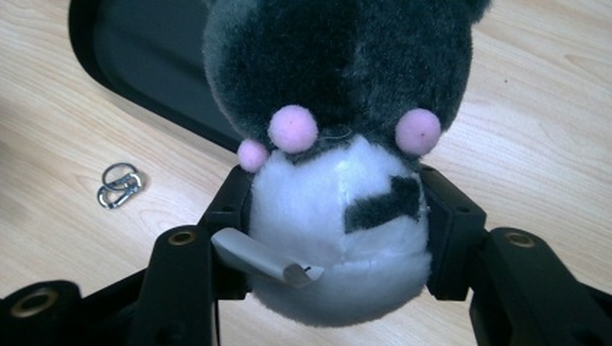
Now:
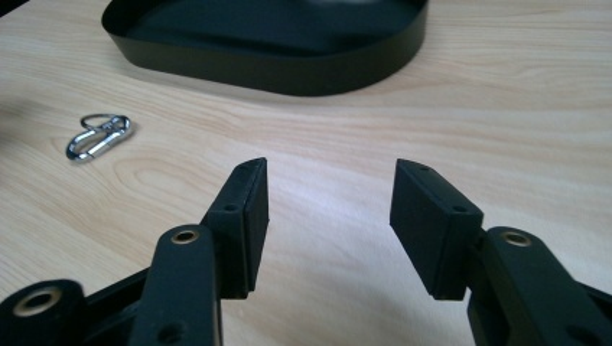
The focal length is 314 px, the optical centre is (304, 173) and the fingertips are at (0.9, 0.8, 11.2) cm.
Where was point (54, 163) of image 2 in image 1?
[91, 204]
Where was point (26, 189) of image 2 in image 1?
[80, 225]
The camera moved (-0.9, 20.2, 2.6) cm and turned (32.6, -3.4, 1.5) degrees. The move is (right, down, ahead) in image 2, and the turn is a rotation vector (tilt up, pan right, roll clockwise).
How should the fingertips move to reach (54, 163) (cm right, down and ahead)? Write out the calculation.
In image 1: (91, 204)
Lens distortion: small
Without the rotation = (91, 204) rotated by (-32.6, 3.4, -1.5) degrees = (70, 421)
Disparity in y = 421 - 163 = 258 px
Pixels from centre = 421 - 173 = 248 px
Depth = (focal length · move down - pixels from centre · move ahead) / disparity = (314 · 20.2 - 248 · 2.6) / 258 = (6342.8 - 644.8) / 258 = 5698 / 258 = 22.1 cm
Right of the camera ≈ -17.8 cm
Down from the camera ≈ -0.7 cm
From the fingertips = (right, down, depth) - fingertips = (-17.8, -0.7, 22.1) - (0.9, 0.8, 11.2) = (-18.7, -1.5, 10.9) cm
If I closed now, would that point be between the fingertips? no
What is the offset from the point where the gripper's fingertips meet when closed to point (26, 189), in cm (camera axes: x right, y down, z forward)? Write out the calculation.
In image 1: (80, 225)
Lens distortion: small
Without the rotation = (80, 225) rotated by (-32.6, 3.4, -1.5) degrees = (46, 455)
Disparity in y = 455 - 189 = 266 px
Pixels from centre = 455 - 173 = 282 px
Depth = (focal length · move down - pixels from centre · move ahead) / disparity = (314 · 20.2 - 282 · 2.6) / 266 = (6342.8 - 733.2) / 266 = 5609.6 / 266 = 21.1 cm
Right of the camera ≈ -18.9 cm
Down from the camera ≈ 1.1 cm
From the fingertips = (right, down, depth) - fingertips = (-18.9, 1.1, 21.1) - (0.9, 0.8, 11.2) = (-19.8, 0.3, 9.9) cm
If I closed now, would that point be between the fingertips? no
